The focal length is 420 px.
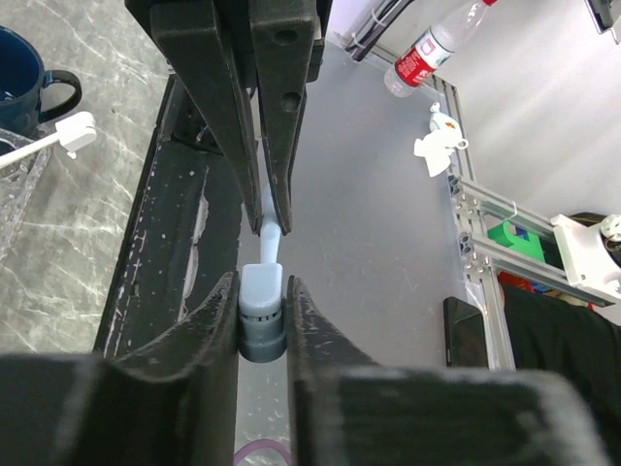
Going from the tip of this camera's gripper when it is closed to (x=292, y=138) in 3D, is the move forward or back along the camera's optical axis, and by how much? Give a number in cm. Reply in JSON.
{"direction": "forward", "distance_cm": 3.2}

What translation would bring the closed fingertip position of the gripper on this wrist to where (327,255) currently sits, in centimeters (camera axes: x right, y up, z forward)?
(3.7, -1.2, 40.4)

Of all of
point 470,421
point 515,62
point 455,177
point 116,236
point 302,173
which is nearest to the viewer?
point 470,421

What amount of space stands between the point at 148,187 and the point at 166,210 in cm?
3.2

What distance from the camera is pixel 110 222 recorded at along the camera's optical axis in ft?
1.38

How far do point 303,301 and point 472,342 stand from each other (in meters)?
0.57

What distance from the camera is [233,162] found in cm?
18.8

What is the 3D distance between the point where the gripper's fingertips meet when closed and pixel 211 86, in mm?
76

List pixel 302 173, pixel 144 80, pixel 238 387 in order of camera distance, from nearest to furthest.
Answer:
pixel 238 387 → pixel 144 80 → pixel 302 173

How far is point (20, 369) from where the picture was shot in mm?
32

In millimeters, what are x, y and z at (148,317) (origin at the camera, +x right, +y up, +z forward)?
(-158, -83, 400)

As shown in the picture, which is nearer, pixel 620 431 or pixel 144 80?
pixel 144 80

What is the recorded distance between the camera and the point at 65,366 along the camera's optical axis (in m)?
0.03

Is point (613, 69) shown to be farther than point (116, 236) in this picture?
Yes

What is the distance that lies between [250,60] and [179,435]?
0.14m

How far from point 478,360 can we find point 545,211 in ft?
4.14

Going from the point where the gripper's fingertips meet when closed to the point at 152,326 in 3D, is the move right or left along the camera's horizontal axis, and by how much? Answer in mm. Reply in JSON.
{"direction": "left", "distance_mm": 138}

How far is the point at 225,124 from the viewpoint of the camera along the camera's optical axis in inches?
6.77

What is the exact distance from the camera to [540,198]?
1.57 metres

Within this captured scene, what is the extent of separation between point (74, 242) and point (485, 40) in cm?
95.8

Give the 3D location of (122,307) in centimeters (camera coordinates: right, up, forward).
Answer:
(-18.1, -7.1, 39.1)

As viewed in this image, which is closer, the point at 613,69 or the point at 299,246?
the point at 299,246

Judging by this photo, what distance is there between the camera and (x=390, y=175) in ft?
2.29

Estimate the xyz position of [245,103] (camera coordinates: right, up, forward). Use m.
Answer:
(-0.027, 0.054, 0.172)

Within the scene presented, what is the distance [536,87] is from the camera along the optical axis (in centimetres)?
110.9

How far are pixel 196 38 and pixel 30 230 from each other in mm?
338

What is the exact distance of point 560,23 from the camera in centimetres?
95.8
